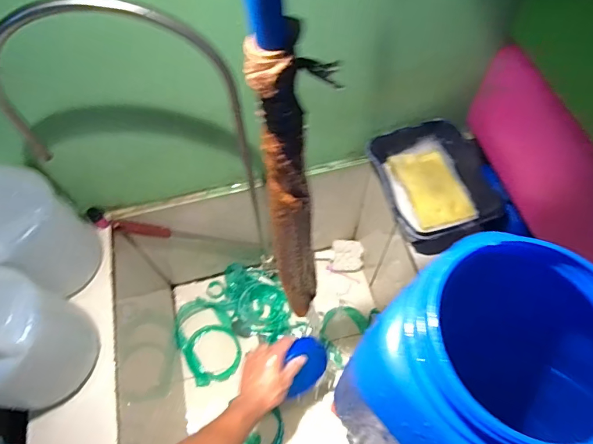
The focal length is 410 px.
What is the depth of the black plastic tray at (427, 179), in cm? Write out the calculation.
Endpoints: (397, 129), (448, 248)
True span ≈ 21.7 cm
Span in the image = sqrt((448 - 397)^2 + (248 - 129)^2) = 129 px
Distance from the camera = focal length * true span / span in the image = 410 * 21.7 / 129 = 69.0 cm
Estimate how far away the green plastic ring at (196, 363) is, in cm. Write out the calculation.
Endpoints: (201, 327), (225, 380)
True span ≈ 13.6 cm
Span in the image = sqrt((225 - 201)^2 + (380 - 327)^2) = 58 px
Distance from the camera = focal length * true span / span in the image = 410 * 13.6 / 58 = 96.1 cm
